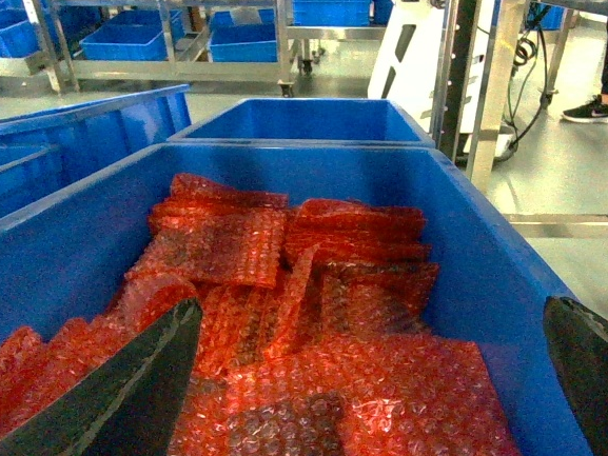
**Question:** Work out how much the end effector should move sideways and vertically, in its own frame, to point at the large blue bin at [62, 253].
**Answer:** 21.7 centimeters to the left and 11.3 centimeters down

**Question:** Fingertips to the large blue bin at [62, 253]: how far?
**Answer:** about 30.7 centimeters

